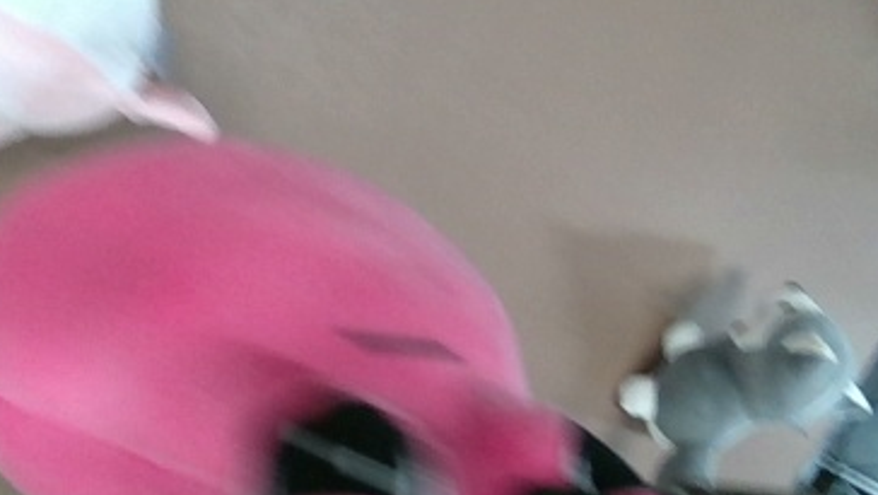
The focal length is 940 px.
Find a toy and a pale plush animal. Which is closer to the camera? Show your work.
Toy: at (6, 25), depth ≈ 35.5 cm
Pale plush animal: at (782, 368), depth ≈ 82.5 cm
Compare the depths: 35.5 < 82.5
Answer: toy
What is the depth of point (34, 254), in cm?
28.7
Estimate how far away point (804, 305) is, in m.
0.87
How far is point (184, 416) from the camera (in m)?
0.28
